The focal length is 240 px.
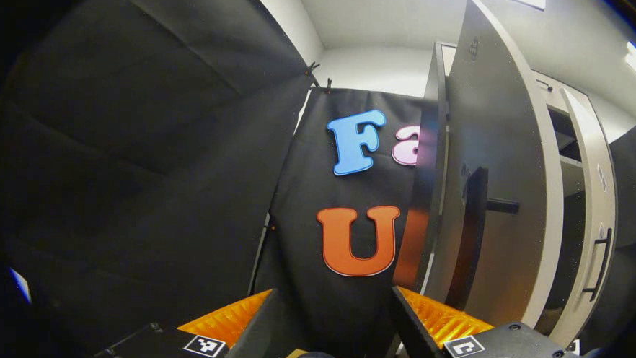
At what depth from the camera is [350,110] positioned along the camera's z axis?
1.036 m

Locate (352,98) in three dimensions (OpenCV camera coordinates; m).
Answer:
(0.164, -0.450, 1.060)

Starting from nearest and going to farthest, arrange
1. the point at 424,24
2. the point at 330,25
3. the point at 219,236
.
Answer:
1. the point at 219,236
2. the point at 424,24
3. the point at 330,25

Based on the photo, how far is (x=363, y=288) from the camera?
76.3 centimetres

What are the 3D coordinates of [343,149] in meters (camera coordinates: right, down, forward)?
(0.107, -0.145, 0.966)

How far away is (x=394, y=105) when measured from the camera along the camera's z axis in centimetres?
97.8

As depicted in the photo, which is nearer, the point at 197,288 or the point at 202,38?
the point at 202,38

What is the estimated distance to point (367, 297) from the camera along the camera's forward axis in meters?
0.747

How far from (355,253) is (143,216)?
2.398ft

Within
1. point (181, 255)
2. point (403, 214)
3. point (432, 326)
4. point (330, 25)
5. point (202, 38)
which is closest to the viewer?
point (432, 326)

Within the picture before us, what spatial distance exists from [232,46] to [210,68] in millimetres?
117

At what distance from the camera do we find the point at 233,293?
0.757 meters

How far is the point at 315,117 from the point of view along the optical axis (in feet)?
3.477

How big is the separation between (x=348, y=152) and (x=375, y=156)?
0.114 m

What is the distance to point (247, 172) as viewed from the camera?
0.803 metres

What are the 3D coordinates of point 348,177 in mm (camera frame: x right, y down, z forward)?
(123, -5, 922)

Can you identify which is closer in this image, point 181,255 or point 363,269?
point 181,255

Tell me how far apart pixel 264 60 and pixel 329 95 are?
454mm

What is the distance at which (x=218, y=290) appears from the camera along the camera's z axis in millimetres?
688

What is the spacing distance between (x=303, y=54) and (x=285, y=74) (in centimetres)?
90.0

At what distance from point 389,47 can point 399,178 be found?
1567 mm

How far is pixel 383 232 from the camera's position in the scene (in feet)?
2.726

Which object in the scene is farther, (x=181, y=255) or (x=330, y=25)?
(x=330, y=25)
